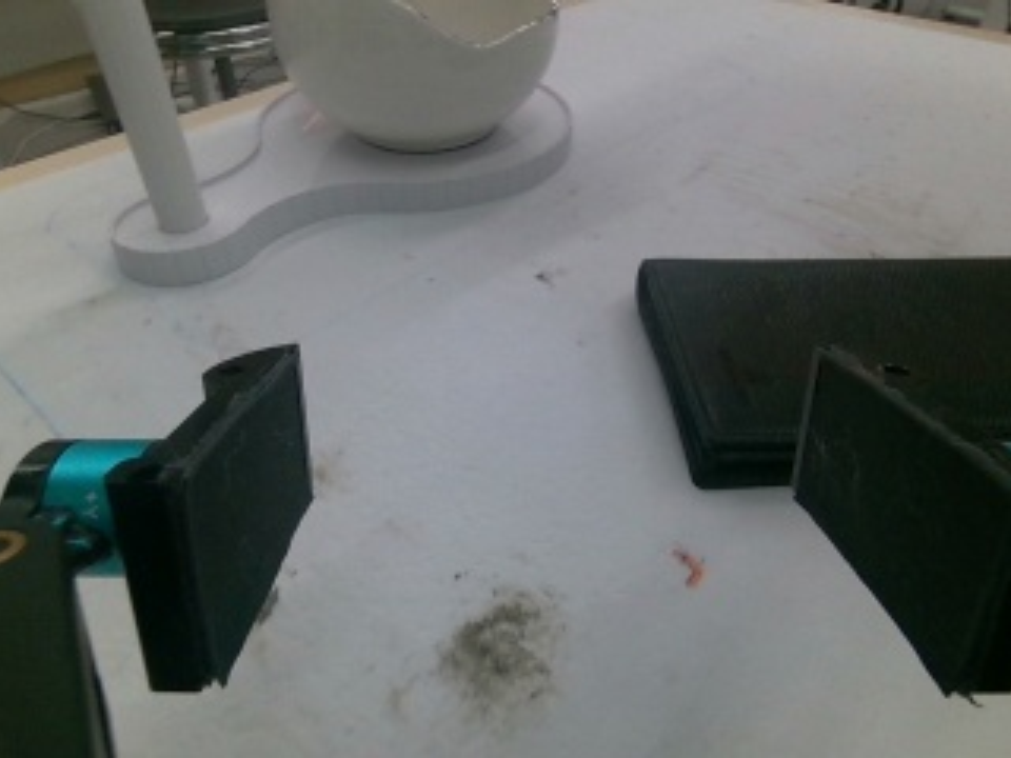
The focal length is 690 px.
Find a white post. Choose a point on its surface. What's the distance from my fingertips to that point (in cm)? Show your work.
Where the fingertips would meet: pixel (551, 424), depth ≈ 11.4 cm
White post: pixel (118, 39), depth ≈ 23.5 cm
Forward = object depth - fingertip depth = 23.5 - 11.4 = 12.1 cm
Right of the fingertips ≈ -13.9 cm
Down from the fingertips ≈ -12.5 cm
Total distance = sqrt(forward^2 + right^2 + down^2) = sqrt(12.1^2 + (-13.9)^2 + (-12.5)^2) = 22.3 cm
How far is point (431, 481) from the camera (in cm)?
20.1
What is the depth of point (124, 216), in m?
0.291
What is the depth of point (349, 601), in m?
0.172
